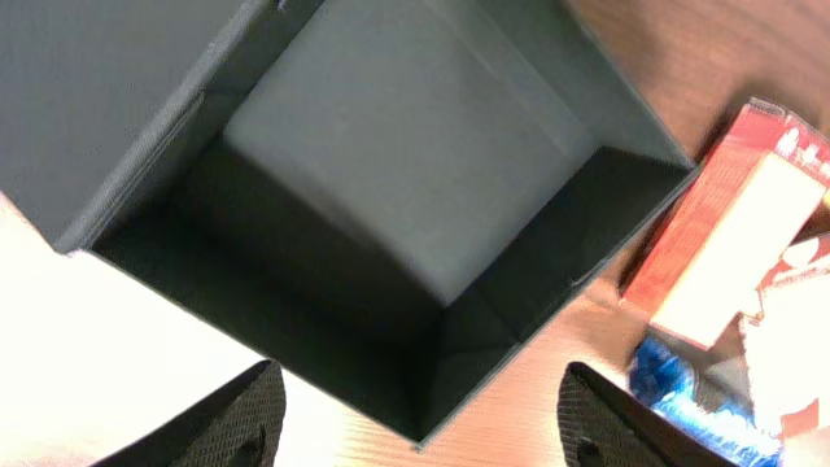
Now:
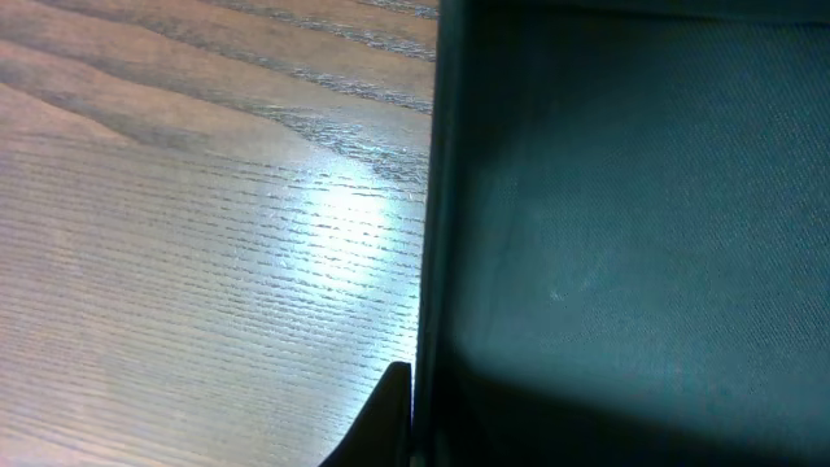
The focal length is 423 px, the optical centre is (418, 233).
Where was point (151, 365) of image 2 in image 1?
out of view
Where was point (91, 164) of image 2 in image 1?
out of view
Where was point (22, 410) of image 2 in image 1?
out of view
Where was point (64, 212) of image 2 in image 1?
out of view
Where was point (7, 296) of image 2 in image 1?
out of view
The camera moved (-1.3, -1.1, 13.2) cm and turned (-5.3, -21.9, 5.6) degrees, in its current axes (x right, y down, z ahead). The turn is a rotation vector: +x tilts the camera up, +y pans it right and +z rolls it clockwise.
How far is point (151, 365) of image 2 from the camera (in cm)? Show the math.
Match in image 1: out of view, so can't triangulate
Depth by eye ≈ 19.0 cm
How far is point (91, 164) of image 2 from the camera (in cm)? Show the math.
Match in image 1: out of view, so can't triangulate
Depth by eye ≈ 15.0 cm
